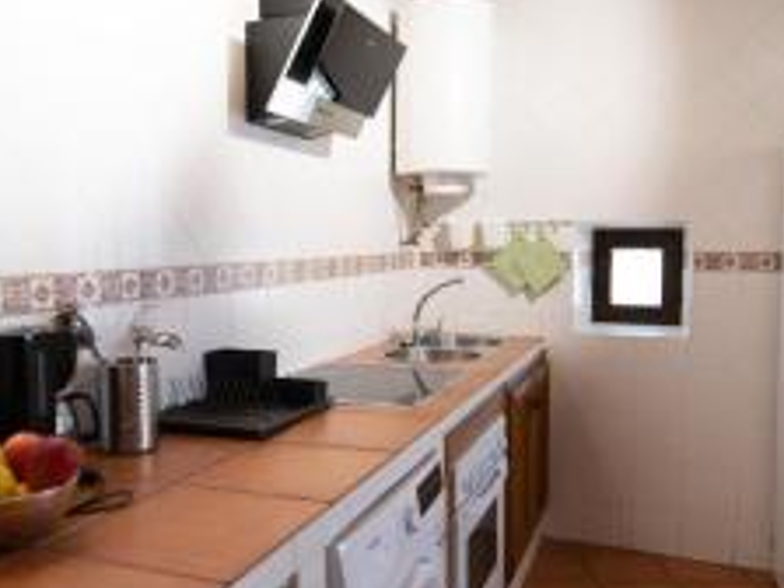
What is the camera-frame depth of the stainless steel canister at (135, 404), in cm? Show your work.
Edges: (131, 355), (132, 455)
Actual size parallel to the image plane ≈ 18.0 cm
Size in pixels = √((132 - 131)² + (455 - 355)²) = 100 px
Focal length ≈ 750 px
Depth = focal length · actual size / size in pixels = 750 · 18.0 / 100 = 135.0 cm
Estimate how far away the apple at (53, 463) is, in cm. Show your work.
Edges: (18, 475), (79, 474)
Actual size parallel to the image plane ≈ 8.1 cm
Size in pixels = √((79 - 18)² + (475 - 474)²) = 61 px
Depth = focal length · actual size / size in pixels = 750 · 8.1 / 61 = 99.6 cm
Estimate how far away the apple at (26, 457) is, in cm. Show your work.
Edges: (23, 431), (23, 483)
Actual size parallel to the image plane ≈ 6.9 cm
Size in pixels = 483 - 431 = 52 px
Depth = focal length · actual size / size in pixels = 750 · 6.9 / 52 = 99.5 cm
